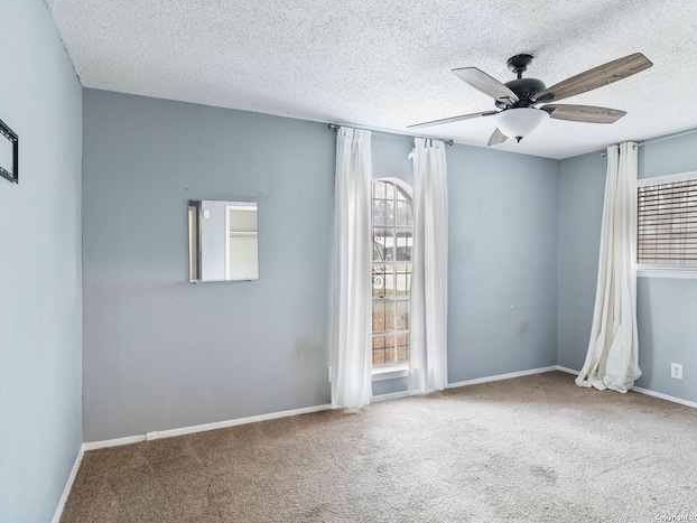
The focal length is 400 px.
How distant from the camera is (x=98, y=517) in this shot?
2.10 metres

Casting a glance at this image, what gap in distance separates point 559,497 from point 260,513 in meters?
1.64

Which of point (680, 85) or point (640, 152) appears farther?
point (640, 152)

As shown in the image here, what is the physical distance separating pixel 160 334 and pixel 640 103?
398cm

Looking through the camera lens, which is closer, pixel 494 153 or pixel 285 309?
pixel 285 309

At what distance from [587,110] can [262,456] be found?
297 cm

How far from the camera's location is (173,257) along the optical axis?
3.02m

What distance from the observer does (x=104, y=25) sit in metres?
2.07

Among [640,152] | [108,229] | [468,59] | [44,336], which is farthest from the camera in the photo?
[640,152]

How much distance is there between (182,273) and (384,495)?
6.74 feet

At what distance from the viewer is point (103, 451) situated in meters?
2.77

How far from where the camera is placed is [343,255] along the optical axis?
3500 millimetres

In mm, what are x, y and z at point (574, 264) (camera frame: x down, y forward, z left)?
(40, 4653, -2604)

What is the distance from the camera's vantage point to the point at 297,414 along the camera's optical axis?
134 inches

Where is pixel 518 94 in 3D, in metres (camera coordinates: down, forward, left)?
(-0.92, 2.23, -0.94)

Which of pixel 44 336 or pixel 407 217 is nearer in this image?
pixel 44 336

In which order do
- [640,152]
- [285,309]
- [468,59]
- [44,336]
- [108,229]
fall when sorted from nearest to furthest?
[44,336] → [468,59] → [108,229] → [285,309] → [640,152]

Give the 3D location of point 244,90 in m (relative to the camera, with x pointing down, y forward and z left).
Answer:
(-1.21, 2.85, 0.73)

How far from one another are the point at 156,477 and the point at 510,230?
156 inches

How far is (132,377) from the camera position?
2.91 meters

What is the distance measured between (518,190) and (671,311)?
6.08 feet

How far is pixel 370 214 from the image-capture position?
3620mm

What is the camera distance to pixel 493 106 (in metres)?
3.14
